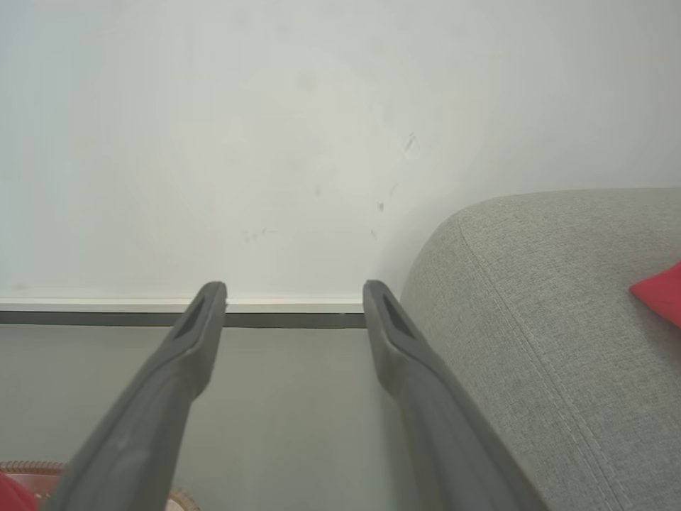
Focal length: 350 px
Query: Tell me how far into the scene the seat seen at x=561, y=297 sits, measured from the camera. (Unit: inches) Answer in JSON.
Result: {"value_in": 9.6}
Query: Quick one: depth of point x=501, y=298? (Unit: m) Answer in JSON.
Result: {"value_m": 0.268}
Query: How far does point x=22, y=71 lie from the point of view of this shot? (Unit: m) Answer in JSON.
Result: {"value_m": 0.422}
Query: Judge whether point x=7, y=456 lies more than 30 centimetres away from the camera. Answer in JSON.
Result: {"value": true}
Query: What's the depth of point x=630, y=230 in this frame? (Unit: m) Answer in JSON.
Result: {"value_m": 0.289}
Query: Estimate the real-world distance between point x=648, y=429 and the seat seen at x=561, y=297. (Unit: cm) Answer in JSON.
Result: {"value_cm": 9.4}
